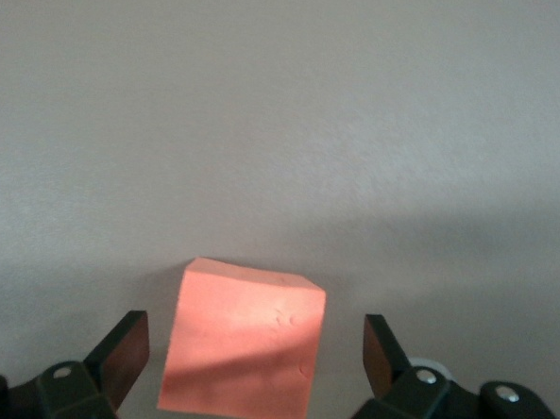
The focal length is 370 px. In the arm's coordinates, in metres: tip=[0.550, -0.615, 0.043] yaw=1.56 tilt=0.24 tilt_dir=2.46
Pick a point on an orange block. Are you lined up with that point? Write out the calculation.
Orange block: pixel (246, 331)
Spot straight below the gripper: (256, 334)
Offset right in the image ≈ -0.006 m
Offset up in the image ≈ 0.005 m
Image right, in the arm's axes = (cos(yaw), sin(yaw)) = (cos(1.56), sin(1.56)) = (0.011, 1.000)
Image up, in the arm's axes = (-sin(yaw), cos(yaw)) = (-1.000, 0.011)
Move = offset right · image right + offset up · image up = -0.006 · (0.011, 1.000) + 0.005 · (-1.000, 0.011) = (-0.005, -0.006) m
New position = tip + move = (0.550, -0.615) + (-0.005, -0.006) = (0.545, -0.621) m
Length of the move = √((-0.005)² + (-0.006)²) = 0.008 m
Lined up (within 0.02 m)? 0.008 < 0.02, so yes
